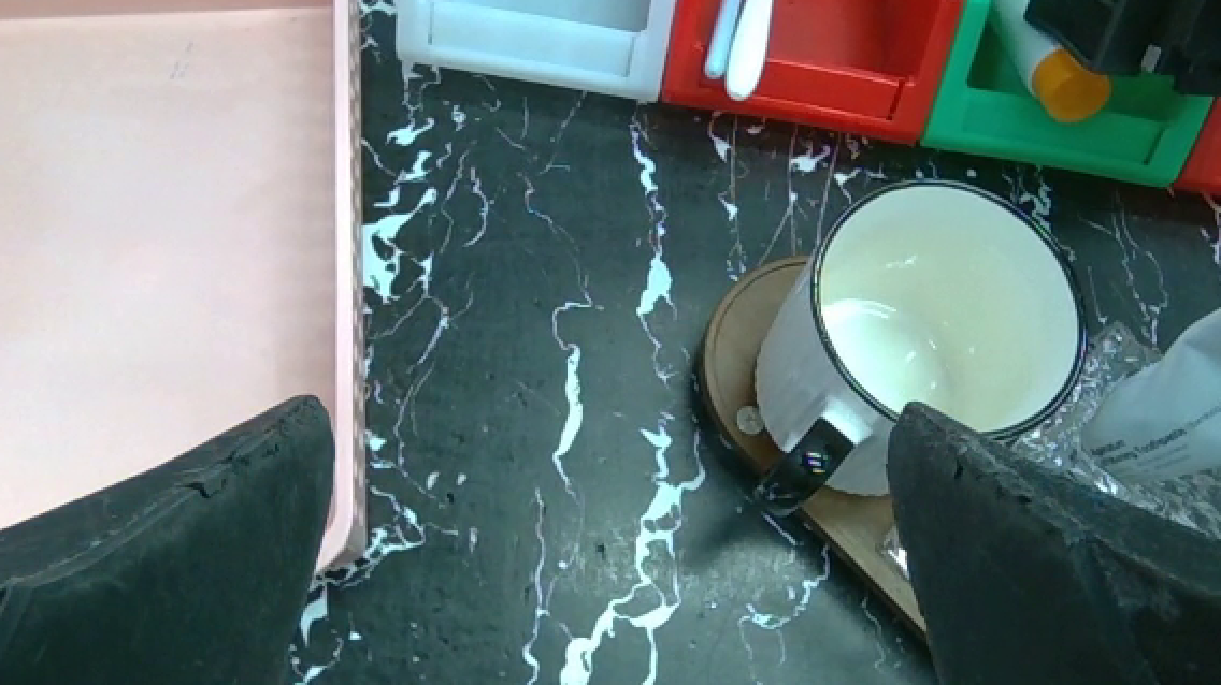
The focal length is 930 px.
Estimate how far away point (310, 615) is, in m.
0.351
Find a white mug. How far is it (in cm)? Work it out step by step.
Position in the image: (927, 314)
Opposite edges: (758, 396), (1063, 261)
Size in the image = √((1063 − 758)² + (396 − 261)²) = 334 px
True size ≈ 11.2 cm
Distance = focal length × true size ÷ size in the image = 930 × 11.2 ÷ 334 = 31.2 cm
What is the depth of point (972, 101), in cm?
41.1
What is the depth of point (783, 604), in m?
0.367
